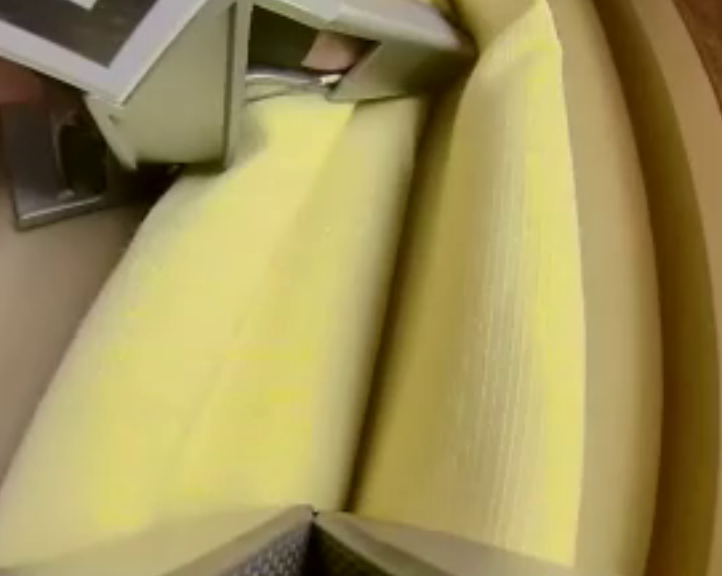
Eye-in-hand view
- Would the point at 321,556 be more than 20 cm from the camera in this shot?
a. Yes
b. No
- b. No
- How far into the scene is the point at 225,409, counting from the camera?
a. 44.3 cm
b. 21.7 cm
c. 90.4 cm
d. 10.7 cm
- d. 10.7 cm
- distance from camera to the point at 459,516?
a. 3.1 cm
b. 5.6 cm
c. 1.7 cm
d. 10.3 cm
- d. 10.3 cm
- Is the point at 171,441 less than 6 cm away from where the picture was taken?
a. Yes
b. No
- b. No
- The point at 313,553 is how far from the camera?
a. 42.4 cm
b. 20.0 cm
c. 9.4 cm
d. 90.0 cm
- c. 9.4 cm
